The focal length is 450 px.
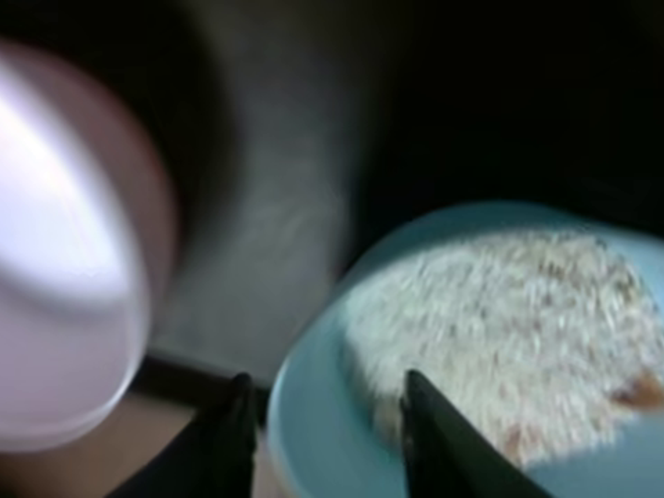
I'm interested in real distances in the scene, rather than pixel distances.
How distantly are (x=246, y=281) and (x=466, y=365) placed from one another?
79mm

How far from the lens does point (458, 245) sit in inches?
4.91

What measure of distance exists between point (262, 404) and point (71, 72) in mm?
134

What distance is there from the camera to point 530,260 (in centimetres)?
12.3

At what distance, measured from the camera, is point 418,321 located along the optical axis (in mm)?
142

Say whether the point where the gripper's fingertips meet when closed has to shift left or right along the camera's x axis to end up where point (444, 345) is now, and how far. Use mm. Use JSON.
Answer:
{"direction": "right", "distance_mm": 39}

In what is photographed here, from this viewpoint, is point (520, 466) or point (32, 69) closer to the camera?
point (32, 69)

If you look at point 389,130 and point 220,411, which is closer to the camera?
point 220,411

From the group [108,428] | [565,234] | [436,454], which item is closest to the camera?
[436,454]

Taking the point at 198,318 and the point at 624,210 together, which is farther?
the point at 198,318

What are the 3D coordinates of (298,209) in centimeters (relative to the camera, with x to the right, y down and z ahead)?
(-1.1, -1.3, 14.2)

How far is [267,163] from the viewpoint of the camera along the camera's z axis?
137mm

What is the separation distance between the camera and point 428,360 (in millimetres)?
148

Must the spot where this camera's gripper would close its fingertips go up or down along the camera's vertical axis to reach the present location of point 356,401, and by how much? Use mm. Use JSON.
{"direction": "down", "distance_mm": 19}

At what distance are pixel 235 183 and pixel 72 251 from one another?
2.52 inches

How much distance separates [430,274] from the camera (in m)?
0.131

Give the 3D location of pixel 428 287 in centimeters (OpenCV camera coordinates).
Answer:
(2.8, 1.1, 13.3)

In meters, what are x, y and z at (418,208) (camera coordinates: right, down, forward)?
(0.026, -0.012, 0.137)

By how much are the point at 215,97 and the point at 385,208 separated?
6.0 centimetres

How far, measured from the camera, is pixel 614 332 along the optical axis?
12.5cm

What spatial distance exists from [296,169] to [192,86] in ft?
0.127

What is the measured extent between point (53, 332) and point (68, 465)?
100 millimetres

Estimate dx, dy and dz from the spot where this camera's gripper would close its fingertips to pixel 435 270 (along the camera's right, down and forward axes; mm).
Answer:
(32, -28, 35)

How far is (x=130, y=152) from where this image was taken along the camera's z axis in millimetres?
124

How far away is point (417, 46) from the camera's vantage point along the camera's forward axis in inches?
4.66

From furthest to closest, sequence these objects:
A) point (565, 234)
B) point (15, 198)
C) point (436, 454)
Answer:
point (15, 198) → point (565, 234) → point (436, 454)

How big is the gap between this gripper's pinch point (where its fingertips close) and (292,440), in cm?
3.9
